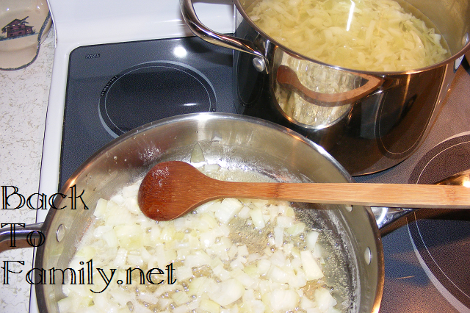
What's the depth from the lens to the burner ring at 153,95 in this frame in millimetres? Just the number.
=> 715
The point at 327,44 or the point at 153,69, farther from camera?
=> point at 153,69
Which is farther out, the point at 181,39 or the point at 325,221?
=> point at 181,39
